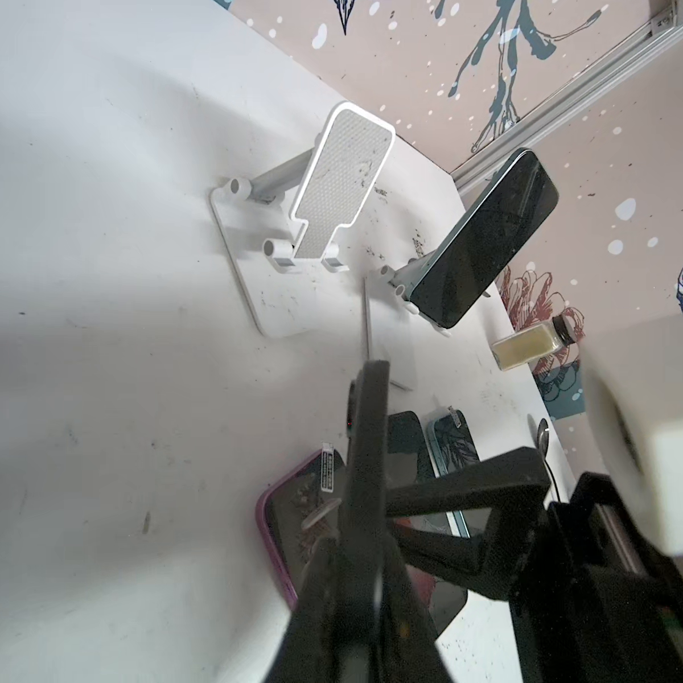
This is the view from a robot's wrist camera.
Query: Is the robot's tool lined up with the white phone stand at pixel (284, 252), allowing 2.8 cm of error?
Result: No
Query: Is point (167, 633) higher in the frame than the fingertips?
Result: No
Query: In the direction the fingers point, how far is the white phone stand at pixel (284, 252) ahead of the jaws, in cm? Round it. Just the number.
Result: 18
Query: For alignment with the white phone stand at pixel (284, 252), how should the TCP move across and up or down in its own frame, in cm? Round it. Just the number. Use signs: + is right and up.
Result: [-4, 2]
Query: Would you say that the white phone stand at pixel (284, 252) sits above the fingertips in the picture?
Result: Yes
